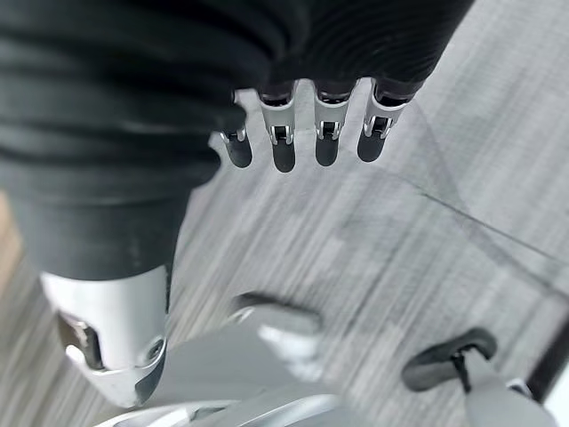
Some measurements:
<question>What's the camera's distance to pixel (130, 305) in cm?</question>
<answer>6.6 centimetres.</answer>
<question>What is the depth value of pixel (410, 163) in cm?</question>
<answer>56.8 centimetres.</answer>
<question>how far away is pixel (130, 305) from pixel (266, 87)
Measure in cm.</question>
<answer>9.4 centimetres.</answer>
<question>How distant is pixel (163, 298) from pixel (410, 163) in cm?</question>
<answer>60.2 centimetres.</answer>
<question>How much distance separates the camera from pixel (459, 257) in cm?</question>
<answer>54.2 centimetres.</answer>
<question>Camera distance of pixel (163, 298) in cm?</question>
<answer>7.5 centimetres.</answer>
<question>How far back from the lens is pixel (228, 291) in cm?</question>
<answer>63.3 centimetres.</answer>
